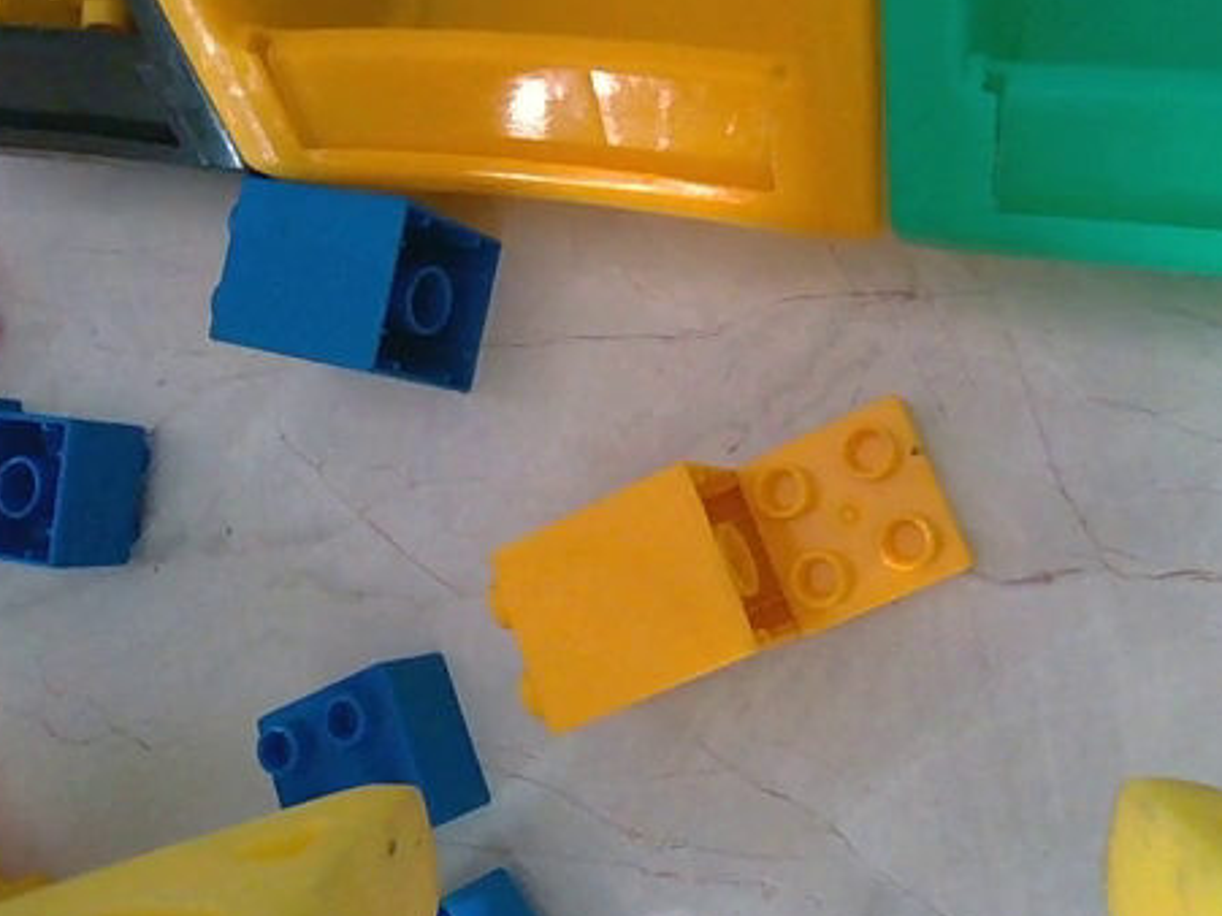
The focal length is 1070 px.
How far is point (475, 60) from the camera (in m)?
0.166
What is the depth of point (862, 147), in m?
0.149
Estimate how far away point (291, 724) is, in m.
0.196
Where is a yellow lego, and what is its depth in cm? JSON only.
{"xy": [703, 567], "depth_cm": 16.3}
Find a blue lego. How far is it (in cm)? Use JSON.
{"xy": [342, 277], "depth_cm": 19.0}
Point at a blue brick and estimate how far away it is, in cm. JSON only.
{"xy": [52, 486], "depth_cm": 22.6}
